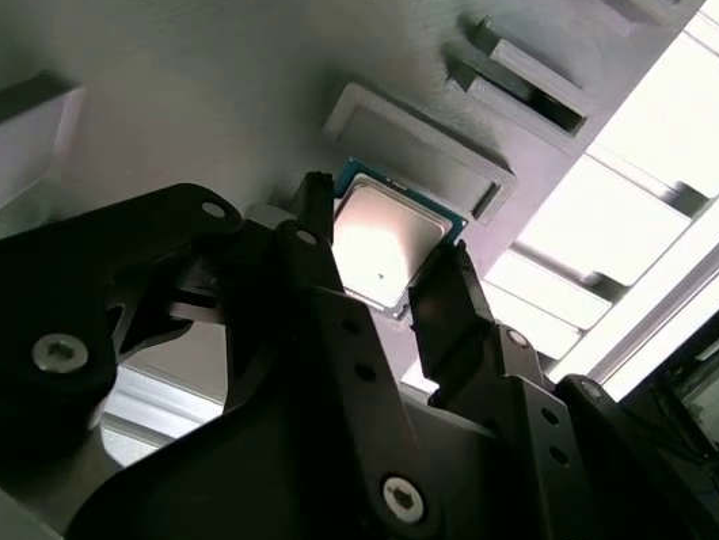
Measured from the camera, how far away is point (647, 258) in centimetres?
19.4

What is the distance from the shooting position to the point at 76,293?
2.95 inches

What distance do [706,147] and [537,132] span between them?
7.5 centimetres

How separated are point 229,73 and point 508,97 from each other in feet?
0.257

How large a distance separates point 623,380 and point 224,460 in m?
0.203

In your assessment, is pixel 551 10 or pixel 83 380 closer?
pixel 83 380

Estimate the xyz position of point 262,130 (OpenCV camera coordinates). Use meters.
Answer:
(-0.030, -0.042, 0.163)

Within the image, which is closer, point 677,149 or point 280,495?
point 280,495

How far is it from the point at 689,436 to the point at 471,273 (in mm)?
1144

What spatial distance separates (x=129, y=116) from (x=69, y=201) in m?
0.038

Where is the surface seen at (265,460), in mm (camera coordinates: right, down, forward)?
(-12, 24, 68)

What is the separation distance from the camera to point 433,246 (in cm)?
15.0

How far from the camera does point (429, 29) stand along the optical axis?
149 mm

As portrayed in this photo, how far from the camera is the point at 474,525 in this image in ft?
0.235

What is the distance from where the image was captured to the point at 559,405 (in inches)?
3.92

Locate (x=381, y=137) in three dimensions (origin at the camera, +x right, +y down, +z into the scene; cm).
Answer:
(0.6, -3.8, 15.4)

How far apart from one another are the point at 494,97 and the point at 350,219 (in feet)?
0.156

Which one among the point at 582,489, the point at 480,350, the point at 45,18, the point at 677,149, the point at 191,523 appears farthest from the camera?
the point at 677,149

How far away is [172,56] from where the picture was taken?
0.151m

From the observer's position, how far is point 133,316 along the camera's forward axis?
99mm

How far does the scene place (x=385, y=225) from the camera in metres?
0.146

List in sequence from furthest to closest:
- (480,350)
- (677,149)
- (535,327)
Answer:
1. (535,327)
2. (677,149)
3. (480,350)

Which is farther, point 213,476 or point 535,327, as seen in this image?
point 535,327
